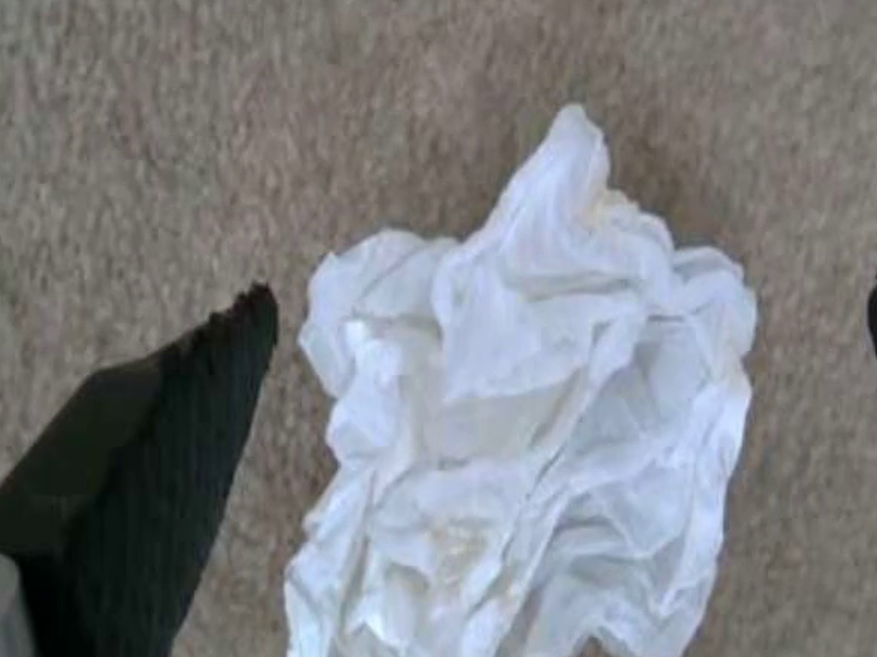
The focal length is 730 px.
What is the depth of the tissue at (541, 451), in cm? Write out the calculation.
Actual size: about 7.7 cm
Endpoints: (326, 438), (737, 463)
Size in pixels = sqrt((737 - 326)^2 + (463 - 438)^2) = 412 px
Distance = focal length * actual size / size in pixels = 730 * 7.7 / 412 = 13.6 cm
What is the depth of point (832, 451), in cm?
15.3
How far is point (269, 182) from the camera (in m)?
0.141
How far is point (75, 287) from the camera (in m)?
0.138
